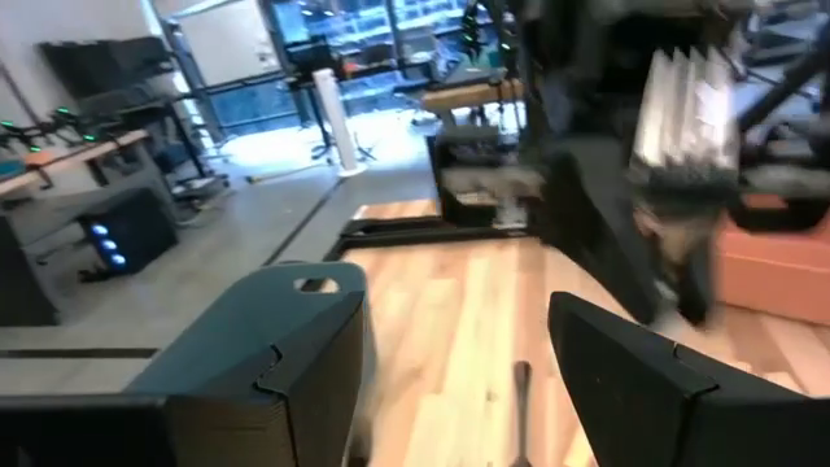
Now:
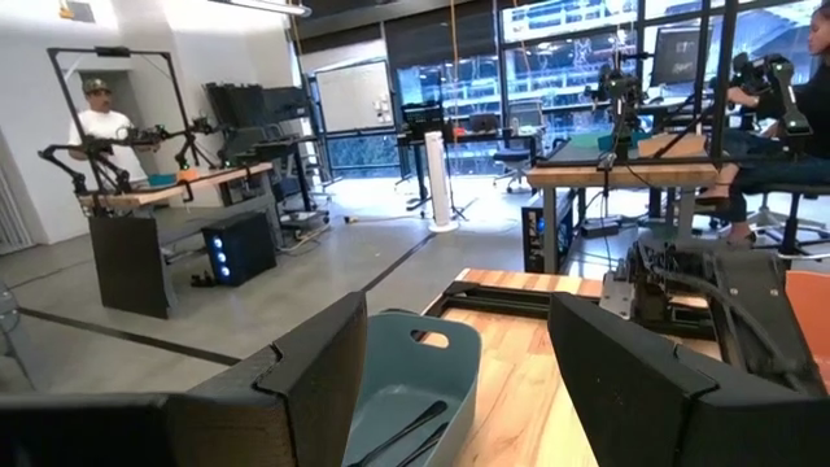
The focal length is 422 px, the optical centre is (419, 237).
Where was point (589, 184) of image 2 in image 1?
[484, 101]
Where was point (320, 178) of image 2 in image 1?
[212, 139]
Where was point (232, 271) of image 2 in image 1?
[128, 258]
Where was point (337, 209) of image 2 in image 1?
[237, 170]
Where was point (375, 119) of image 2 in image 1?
[258, 65]
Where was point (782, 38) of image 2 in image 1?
out of view
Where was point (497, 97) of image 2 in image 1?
[388, 27]
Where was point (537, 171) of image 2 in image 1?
[431, 96]
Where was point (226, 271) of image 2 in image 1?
[119, 259]
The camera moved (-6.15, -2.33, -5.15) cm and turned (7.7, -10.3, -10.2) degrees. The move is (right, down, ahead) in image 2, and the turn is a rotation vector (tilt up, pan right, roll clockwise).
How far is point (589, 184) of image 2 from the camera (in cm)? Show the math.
Match in image 1: (484, 101)
Lens distortion: small
Without the rotation = (484, 101) rotated by (-7.7, 10.3, 10.2) degrees = (580, 177)
Parallax in x = 580 - 589 = -9 px, too small to triangulate
Depth by eye: about 182.2 cm
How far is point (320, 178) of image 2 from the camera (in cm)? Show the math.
Match in image 1: (212, 139)
Lens distortion: small
Without the rotation = (212, 139) rotated by (-7.7, 10.3, 10.2) degrees = (317, 176)
Parallax in x = 317 - 320 = -3 px, too small to triangulate
Depth by eye: about 533.0 cm
